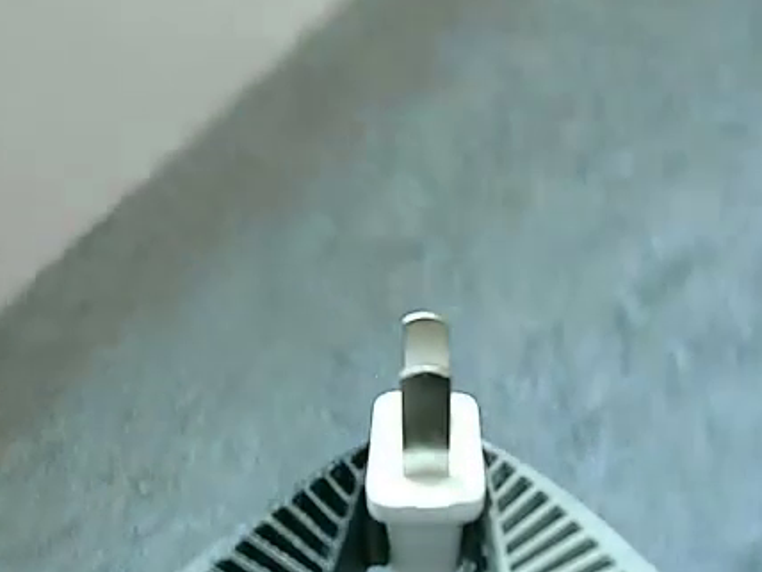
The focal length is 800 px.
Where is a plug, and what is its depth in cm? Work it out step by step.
Position in the image: (424, 460)
Edge pixels: (365, 483), (485, 483)
Apparent size = 485 - 365 = 120 px
Physical size ≈ 1.7 cm
Distance from the camera = focal length · physical size / apparent size = 800 · 1.7 / 120 = 11.3 cm
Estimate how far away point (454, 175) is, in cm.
31.0
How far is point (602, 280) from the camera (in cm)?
24.2
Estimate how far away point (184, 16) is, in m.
0.43
